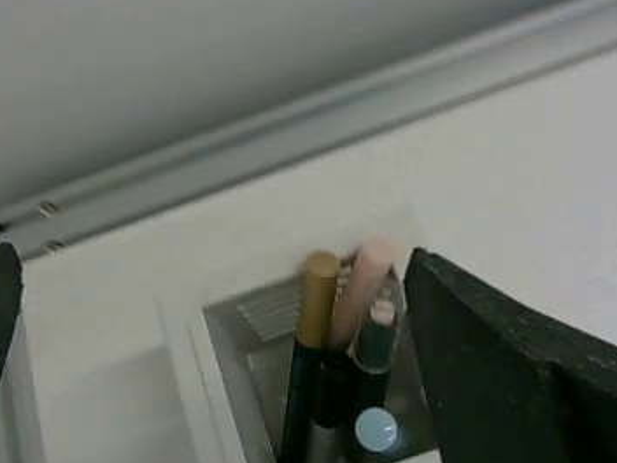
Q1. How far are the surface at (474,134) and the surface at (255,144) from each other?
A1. About 13.8 centimetres.

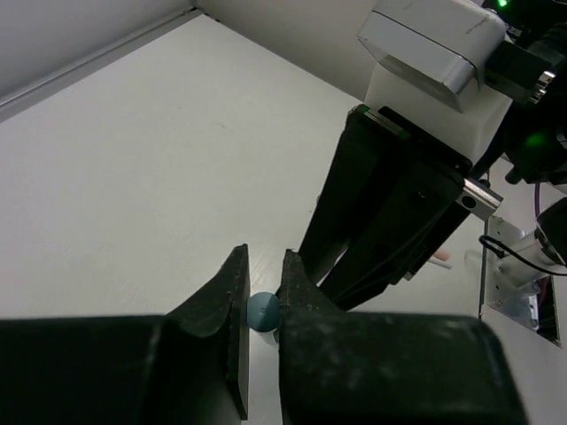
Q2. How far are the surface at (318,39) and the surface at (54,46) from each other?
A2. About 50.2 centimetres.

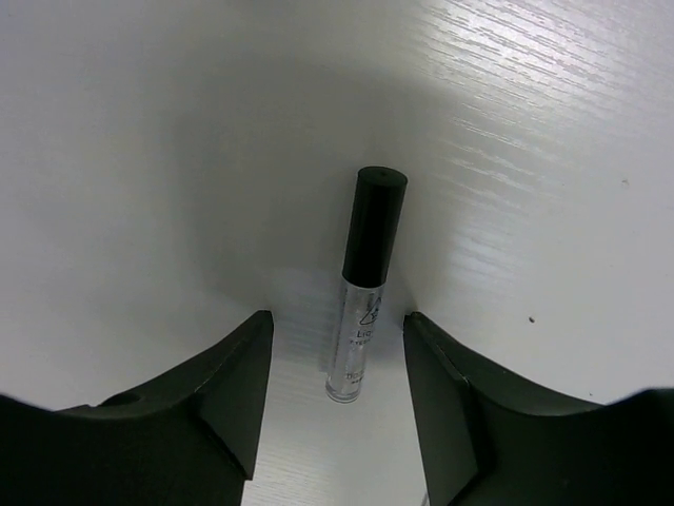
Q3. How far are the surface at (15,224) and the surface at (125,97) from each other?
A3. About 6.3 centimetres.

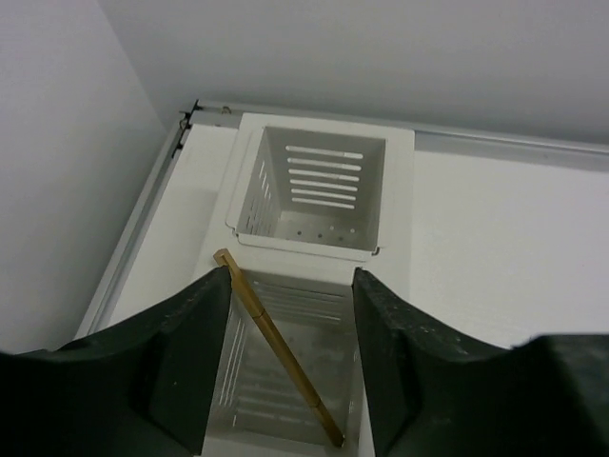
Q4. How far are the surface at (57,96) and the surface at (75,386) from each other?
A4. About 39.3 centimetres.

